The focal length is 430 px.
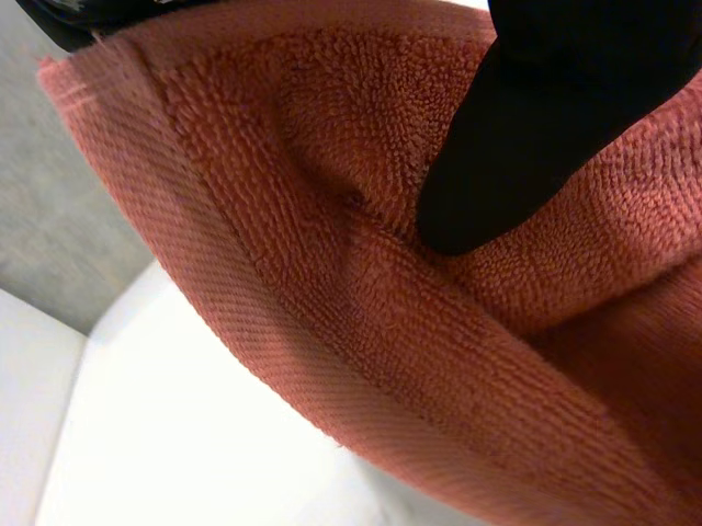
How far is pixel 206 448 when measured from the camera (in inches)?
9.74

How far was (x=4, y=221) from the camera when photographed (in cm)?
55.3

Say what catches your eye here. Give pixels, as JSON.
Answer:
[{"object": "towel", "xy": [329, 274]}]

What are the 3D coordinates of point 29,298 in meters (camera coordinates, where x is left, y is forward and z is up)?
(0.449, 0.594, -0.045)

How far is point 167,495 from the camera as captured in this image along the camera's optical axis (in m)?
0.244

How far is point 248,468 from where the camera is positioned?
0.700 feet

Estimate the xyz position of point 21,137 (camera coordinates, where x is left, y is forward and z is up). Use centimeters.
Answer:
(41.0, 53.0, 16.1)

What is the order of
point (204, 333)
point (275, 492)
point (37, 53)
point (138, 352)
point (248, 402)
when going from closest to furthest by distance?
point (275, 492), point (248, 402), point (204, 333), point (138, 352), point (37, 53)

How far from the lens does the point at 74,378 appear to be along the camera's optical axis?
20.66 inches

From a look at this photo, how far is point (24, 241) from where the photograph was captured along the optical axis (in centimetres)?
57.0

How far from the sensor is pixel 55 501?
1.143 feet

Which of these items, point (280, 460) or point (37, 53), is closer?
point (280, 460)

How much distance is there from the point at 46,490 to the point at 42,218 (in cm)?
35.5

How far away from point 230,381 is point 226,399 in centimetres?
1.3

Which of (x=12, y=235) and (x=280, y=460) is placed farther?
(x=12, y=235)

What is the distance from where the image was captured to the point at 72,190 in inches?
22.45

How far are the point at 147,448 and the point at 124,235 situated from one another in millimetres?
409

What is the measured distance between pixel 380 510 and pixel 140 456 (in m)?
0.211
